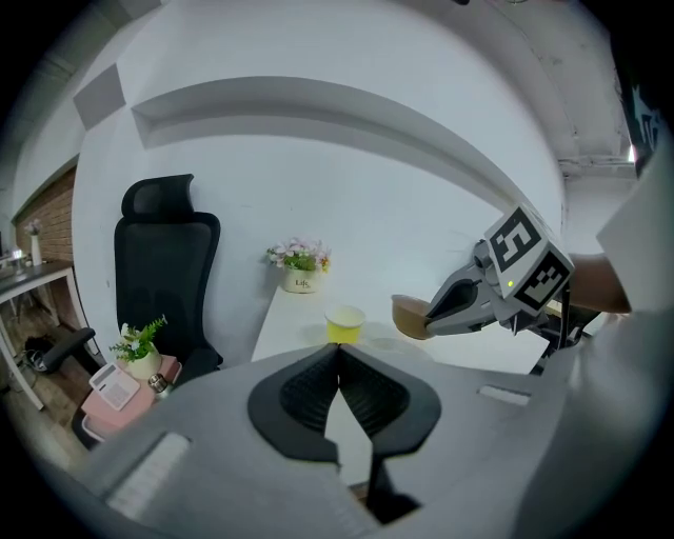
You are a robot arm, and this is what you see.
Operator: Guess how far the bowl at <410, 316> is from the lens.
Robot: 23 cm.
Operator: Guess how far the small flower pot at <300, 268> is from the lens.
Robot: 51 cm.
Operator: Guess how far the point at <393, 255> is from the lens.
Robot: 70 cm.
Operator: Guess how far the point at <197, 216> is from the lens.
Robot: 43 cm.
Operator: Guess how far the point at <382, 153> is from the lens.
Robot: 58 cm.
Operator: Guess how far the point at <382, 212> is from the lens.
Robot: 64 cm.
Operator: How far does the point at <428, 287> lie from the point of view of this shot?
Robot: 73 cm.
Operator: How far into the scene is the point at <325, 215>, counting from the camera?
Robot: 60 cm.
